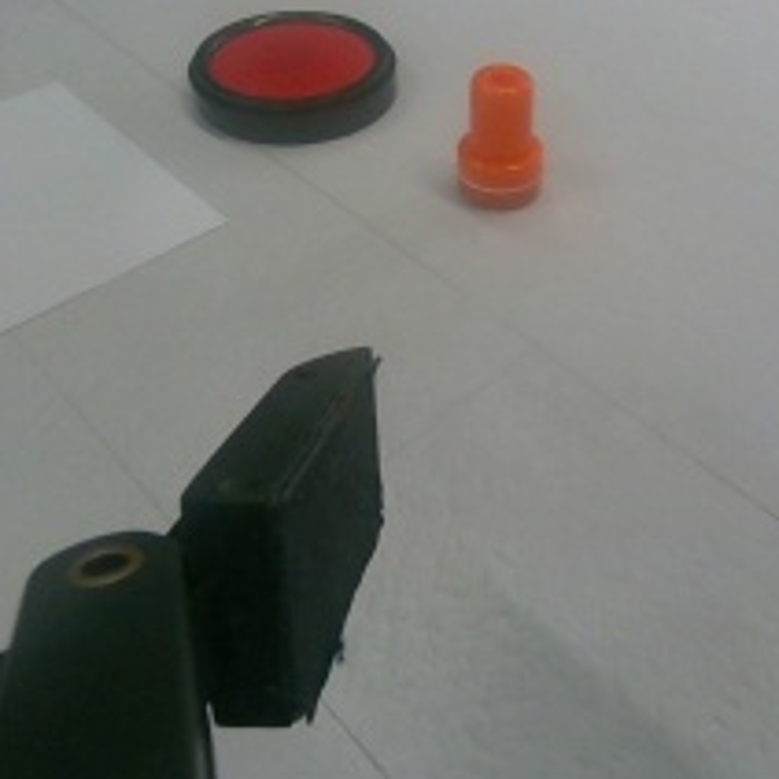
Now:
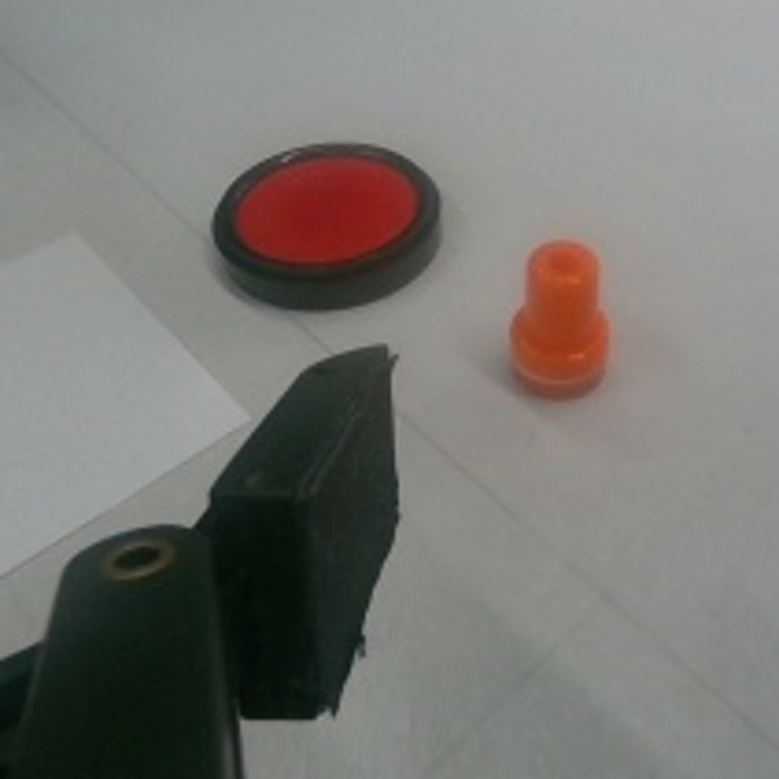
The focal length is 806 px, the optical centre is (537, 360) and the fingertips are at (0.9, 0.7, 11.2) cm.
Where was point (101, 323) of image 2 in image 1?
[85, 150]
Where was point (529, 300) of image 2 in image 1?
[473, 119]
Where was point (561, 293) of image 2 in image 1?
[500, 103]
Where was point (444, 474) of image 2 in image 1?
[395, 261]
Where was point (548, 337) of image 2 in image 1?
[489, 150]
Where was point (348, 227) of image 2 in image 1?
[312, 75]
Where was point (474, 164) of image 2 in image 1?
[427, 37]
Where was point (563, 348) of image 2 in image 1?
[501, 160]
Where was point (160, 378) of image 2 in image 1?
[142, 191]
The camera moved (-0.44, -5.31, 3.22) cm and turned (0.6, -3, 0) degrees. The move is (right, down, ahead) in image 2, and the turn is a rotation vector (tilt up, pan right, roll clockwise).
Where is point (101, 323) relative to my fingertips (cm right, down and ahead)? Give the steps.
Match in image 1: (85, 150)
Lens distortion: small
Corrected for the turn = (85, 150) rotated by (-0.6, 3, 0) degrees = (140, 165)
Disparity in y = 165 - 323 = -158 px
Pixels from centre = 165 - 360 = -195 px
Depth = (focal length * move down - pixels from centre * move ahead) / disparity = (806 * (-5.31) - (-195) * 3.22) / (-158) = (-4279.86 - (-627.9)) / (-158) = -3651.96 / (-158) = 23.1 cm
Right of the camera = (x - centre x) * depth / focal length = (101 - 537) * 23.1 / 806 = -12.5 cm
Down from the camera = (y - centre y) * depth / focal length = (323 - 360) * 23.1 / 806 = -1.1 cm
Offset = (right, down, depth) - fingertips = (-12.5, -1.1, 23.1) - (0.9, 0.7, 11.2) = (-13.4, -1.8, 11.9) cm
Between the fingers? no
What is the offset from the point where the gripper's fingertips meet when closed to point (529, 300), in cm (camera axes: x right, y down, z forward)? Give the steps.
Match in image 1: (473, 119)
Lens distortion: small
Corrected for the turn = (473, 119) rotated by (-0.6, 3, 0) degrees = (515, 129)
Disparity in y = 129 - 300 = -171 px
Pixels from centre = 129 - 360 = -231 px
Depth = (focal length * move down - pixels from centre * move ahead) / disparity = (806 * (-5.31) - (-231) * 3.22) / (-171) = (-4279.86 - (-743.82)) / (-171) = -3536.04 / (-171) = 20.7 cm
Right of the camera = (x - centre x) * depth / focal length = (529 - 537) * 20.7 / 806 = -0.2 cm
Down from the camera = (y - centre y) * depth / focal length = (300 - 360) * 20.7 / 806 = -1.5 cm
Offset = (right, down, depth) - fingertips = (-0.2, -1.5, 20.7) - (0.9, 0.7, 11.2) = (-1.1, -2.2, 9.5) cm
Between the fingers? no
